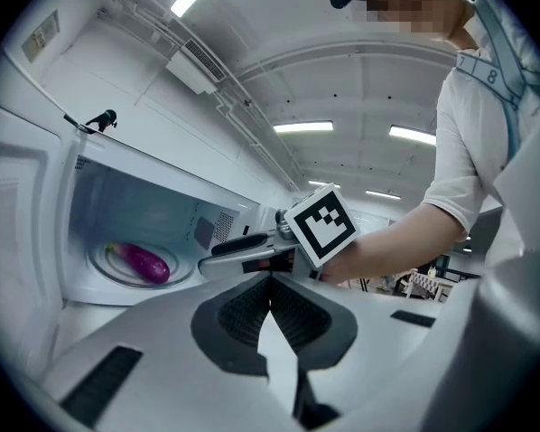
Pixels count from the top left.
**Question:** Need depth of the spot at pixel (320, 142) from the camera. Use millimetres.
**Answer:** 3819 millimetres

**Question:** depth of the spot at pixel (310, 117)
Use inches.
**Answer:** 114.5 inches

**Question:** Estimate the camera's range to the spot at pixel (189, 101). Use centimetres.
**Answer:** 204.1 centimetres

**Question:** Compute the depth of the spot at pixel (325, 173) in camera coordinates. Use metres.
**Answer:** 5.536 metres

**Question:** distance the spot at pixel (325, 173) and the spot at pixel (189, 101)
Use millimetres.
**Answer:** 5417 millimetres

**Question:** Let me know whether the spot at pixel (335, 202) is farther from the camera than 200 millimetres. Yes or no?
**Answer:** no

